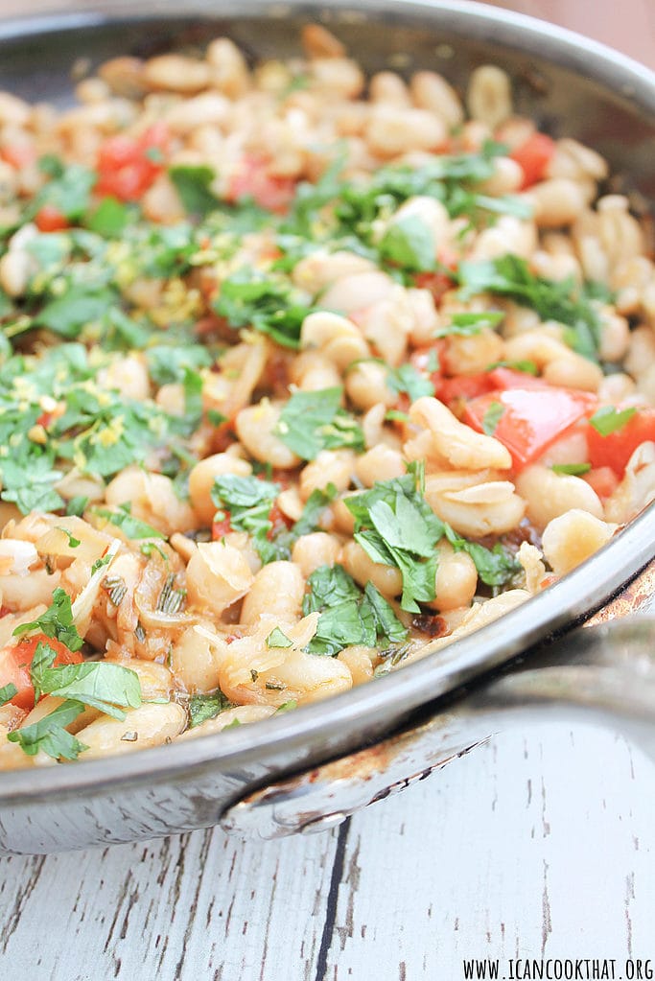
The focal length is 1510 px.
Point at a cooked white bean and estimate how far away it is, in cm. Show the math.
Pixel: (132, 730)
Endpoints: (83, 743), (185, 715)
Size in pixels = √((185 - 83)² + (743 - 715)²) = 106 px
Real size ≈ 1.5 cm
Depth = focal length × real size / size in pixels = 1510 × 1.5 / 106 = 21.4 cm
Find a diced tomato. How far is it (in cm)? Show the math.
Pixel: (530, 418)
Endpoints: (470, 425), (596, 408)
Size in pixels = √((596 - 470)² + (425 - 408)²) = 127 px
Real size ≈ 2.1 cm
Depth = focal length × real size / size in pixels = 1510 × 2.1 / 127 = 25.0 cm
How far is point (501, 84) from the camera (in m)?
0.320
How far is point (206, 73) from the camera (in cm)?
33.8
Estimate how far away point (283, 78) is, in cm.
34.1
